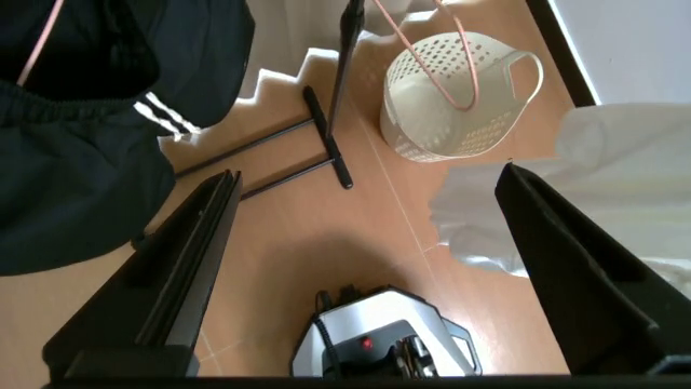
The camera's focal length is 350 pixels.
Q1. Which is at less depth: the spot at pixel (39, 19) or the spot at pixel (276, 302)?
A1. spot at pixel (39, 19)

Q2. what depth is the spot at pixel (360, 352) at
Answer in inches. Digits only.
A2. 38.9

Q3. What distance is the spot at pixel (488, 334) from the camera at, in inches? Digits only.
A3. 49.8

